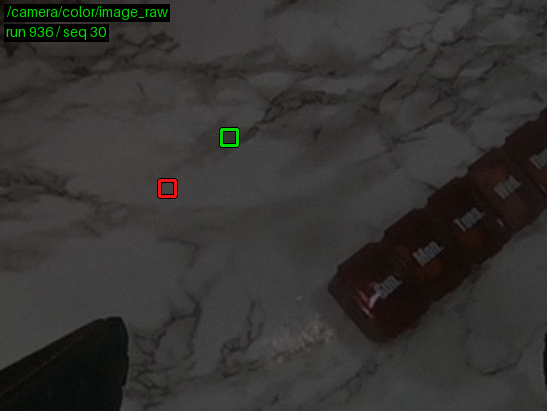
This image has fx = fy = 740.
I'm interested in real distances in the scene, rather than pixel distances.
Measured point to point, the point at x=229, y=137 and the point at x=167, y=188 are 4 centimeters apart.
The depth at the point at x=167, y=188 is 34 centimeters.
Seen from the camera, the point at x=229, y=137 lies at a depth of 36 centimeters.
